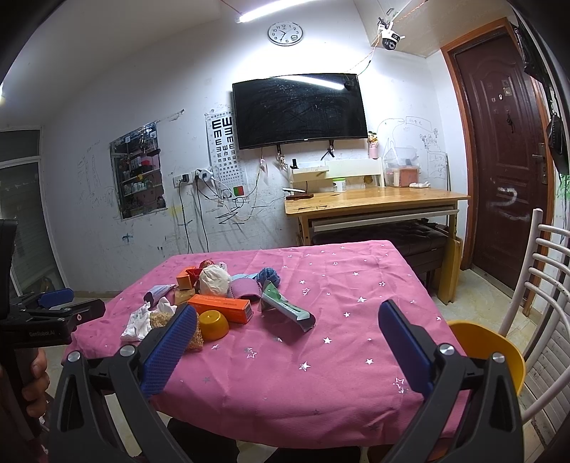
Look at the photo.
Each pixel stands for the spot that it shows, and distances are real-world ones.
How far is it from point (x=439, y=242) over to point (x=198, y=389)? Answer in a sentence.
The distance of point (x=439, y=242) from point (x=198, y=389) is about 1.429 m.

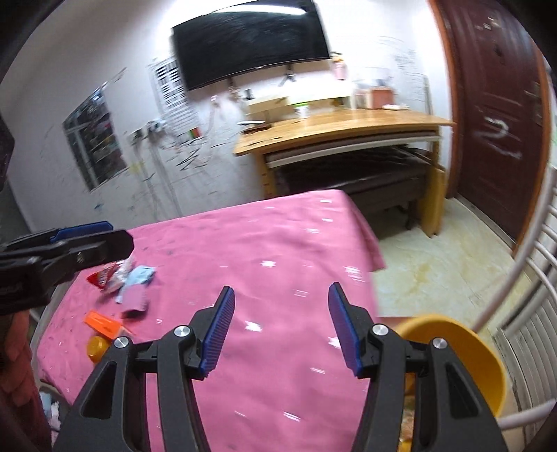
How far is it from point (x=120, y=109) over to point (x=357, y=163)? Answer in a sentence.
The distance of point (x=120, y=109) from point (x=357, y=163) is about 1.729 m.

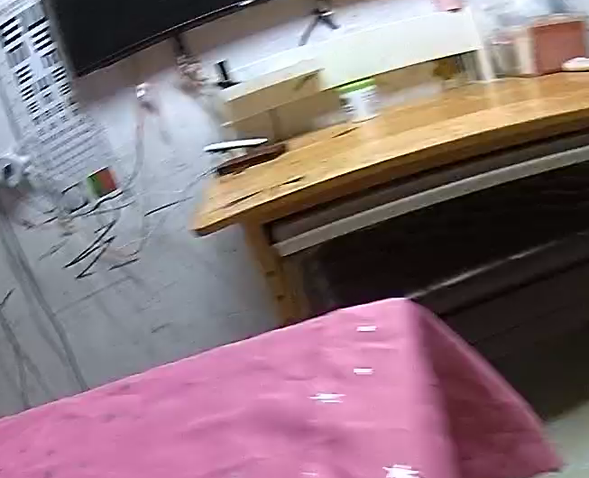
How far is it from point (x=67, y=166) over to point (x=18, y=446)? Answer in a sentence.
The distance of point (x=67, y=166) from point (x=18, y=446) is about 1.269 m.

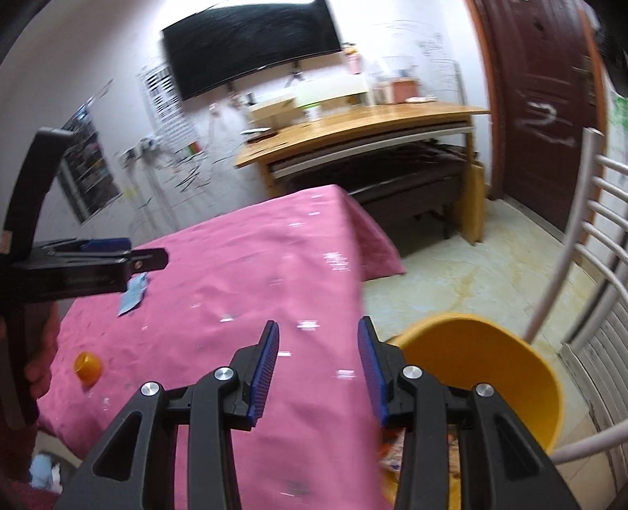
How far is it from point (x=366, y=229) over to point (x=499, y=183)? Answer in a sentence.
The distance of point (x=366, y=229) from point (x=499, y=183) is about 1.714 m.

